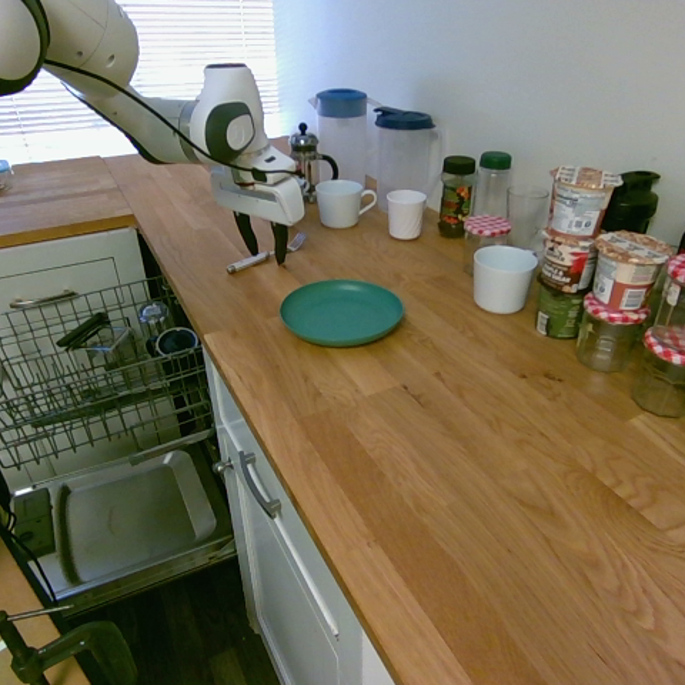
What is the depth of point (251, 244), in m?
1.072
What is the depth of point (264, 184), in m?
0.919
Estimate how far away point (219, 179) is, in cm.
100.2
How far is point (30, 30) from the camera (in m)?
0.463
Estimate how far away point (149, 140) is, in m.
0.829
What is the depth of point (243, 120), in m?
0.828
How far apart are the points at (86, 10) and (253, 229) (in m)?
0.524
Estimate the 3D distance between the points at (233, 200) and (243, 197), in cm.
3.3
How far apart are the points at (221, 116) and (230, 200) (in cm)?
23.4
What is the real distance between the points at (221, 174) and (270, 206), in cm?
11.9
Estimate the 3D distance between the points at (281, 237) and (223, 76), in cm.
28.2
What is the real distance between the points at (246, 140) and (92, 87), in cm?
25.7
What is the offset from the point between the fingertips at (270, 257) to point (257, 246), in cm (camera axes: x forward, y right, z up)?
1.3, -2.7, 2.5
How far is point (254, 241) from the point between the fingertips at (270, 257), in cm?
4.4
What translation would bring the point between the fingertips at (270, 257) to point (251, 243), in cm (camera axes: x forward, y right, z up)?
-0.2, -3.6, 2.8
